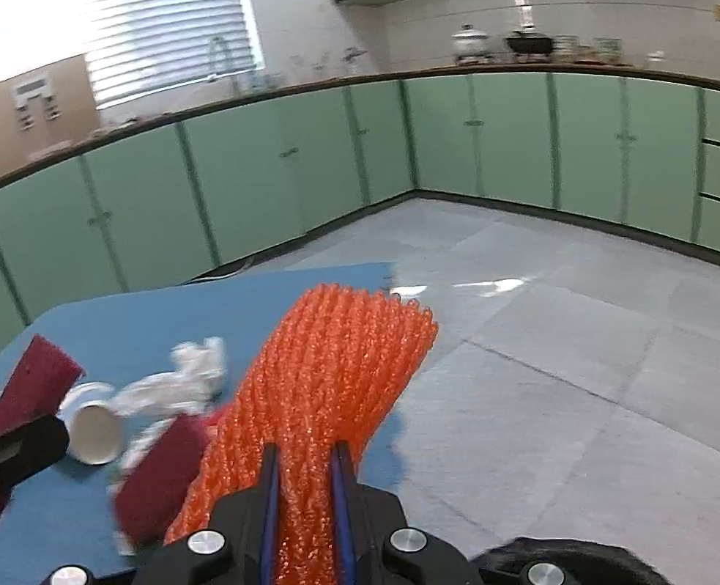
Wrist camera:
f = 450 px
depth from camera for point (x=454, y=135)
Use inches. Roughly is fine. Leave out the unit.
95
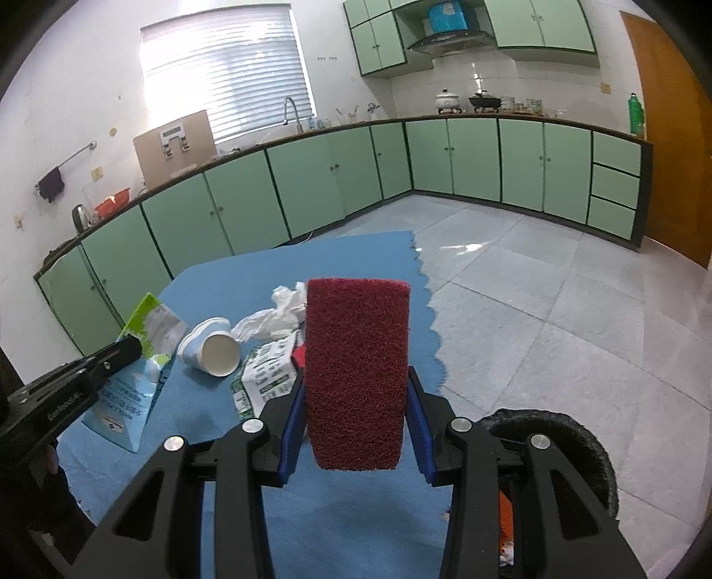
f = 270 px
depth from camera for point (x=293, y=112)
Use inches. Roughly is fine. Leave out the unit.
76
